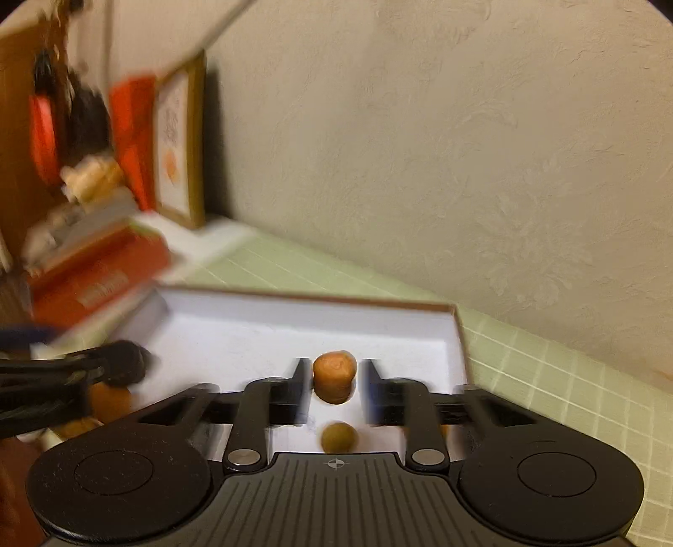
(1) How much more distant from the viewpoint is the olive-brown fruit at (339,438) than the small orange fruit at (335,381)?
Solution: roughly 67 millimetres
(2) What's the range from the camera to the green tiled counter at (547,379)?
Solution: roughly 235 millimetres
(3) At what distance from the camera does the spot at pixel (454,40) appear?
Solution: roughly 214 millimetres
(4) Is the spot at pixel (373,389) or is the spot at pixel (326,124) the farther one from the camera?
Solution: the spot at pixel (326,124)
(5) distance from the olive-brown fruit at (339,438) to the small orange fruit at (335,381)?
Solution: roughly 89 millimetres
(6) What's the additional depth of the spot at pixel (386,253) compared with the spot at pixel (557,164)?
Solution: roughly 179 millimetres
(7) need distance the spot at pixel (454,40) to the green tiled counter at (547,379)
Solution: roughly 334 millimetres
